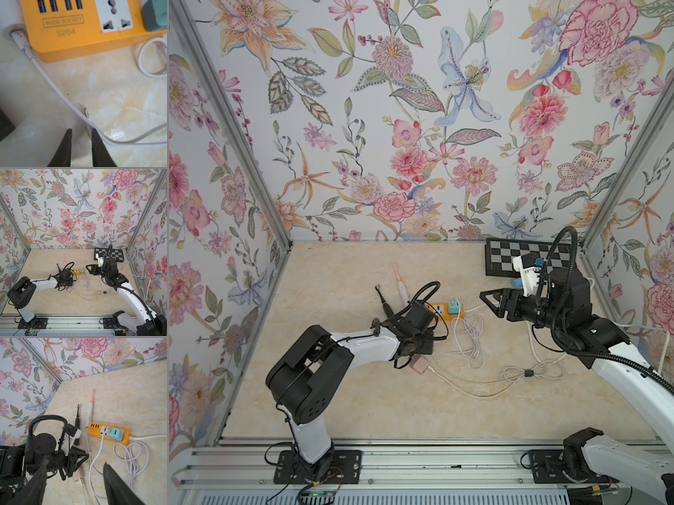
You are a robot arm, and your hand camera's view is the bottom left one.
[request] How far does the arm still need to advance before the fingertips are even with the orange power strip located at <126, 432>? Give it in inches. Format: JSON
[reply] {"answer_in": 7.7}
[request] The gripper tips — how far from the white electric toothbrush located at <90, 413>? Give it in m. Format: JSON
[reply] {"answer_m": 0.369}
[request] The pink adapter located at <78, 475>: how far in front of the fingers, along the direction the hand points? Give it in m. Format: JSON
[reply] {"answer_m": 0.163}
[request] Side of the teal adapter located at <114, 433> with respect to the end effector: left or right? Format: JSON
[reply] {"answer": "right"}
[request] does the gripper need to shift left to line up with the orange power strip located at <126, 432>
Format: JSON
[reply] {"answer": false}
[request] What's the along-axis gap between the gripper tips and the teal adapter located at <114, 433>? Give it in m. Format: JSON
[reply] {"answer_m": 0.175}
